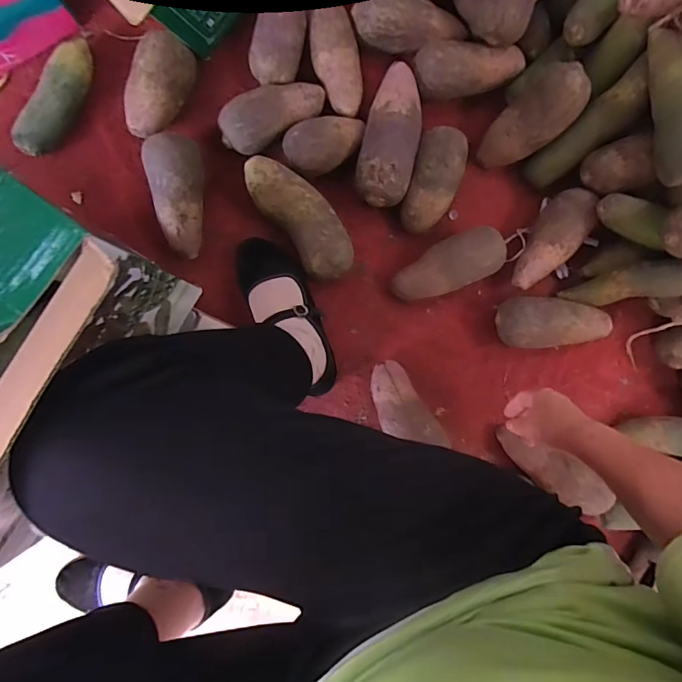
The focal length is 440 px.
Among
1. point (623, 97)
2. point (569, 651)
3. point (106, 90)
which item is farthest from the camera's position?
point (106, 90)

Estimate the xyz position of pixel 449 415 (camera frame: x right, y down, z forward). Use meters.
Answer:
(0.166, 0.114, 0.670)

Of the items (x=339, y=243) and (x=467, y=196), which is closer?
(x=339, y=243)

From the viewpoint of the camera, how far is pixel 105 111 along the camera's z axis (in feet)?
2.094

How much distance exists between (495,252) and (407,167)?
0.172m

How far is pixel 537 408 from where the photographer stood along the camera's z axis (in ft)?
1.682

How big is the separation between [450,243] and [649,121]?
0.958 feet

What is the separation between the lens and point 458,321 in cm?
67.1

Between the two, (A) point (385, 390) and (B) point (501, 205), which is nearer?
(A) point (385, 390)

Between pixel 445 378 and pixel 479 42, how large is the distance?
0.476m

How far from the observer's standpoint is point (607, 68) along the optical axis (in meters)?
0.594

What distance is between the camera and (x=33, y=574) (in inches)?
26.42

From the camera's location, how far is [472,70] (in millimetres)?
606

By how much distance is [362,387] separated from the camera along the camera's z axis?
66.3 cm

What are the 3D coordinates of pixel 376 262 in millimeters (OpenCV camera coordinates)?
(54, -121, 671)

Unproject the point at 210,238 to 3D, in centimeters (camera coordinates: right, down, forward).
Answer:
(-19.4, -15.3, 65.3)

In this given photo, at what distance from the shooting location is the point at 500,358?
67.0cm

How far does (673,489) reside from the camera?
13.25 inches

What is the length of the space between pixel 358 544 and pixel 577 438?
9.68 inches

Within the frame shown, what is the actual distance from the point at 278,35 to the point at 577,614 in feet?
2.289

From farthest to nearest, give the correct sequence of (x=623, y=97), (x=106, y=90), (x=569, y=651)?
1. (x=106, y=90)
2. (x=623, y=97)
3. (x=569, y=651)

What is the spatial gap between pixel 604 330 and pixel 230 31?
2.230 ft

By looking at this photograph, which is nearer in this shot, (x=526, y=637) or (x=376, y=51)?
(x=526, y=637)
